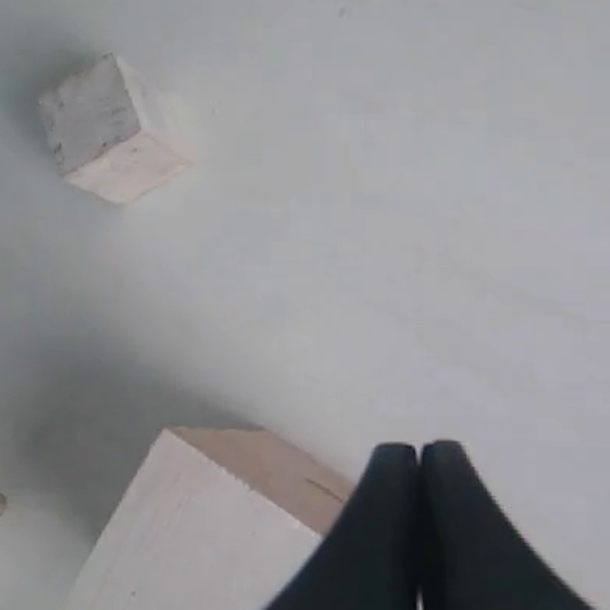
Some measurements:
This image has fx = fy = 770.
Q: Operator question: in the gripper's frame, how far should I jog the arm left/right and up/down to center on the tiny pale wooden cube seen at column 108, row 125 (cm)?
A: left 12.0 and up 2.6
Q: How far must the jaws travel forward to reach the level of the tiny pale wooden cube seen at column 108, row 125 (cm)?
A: 21.6
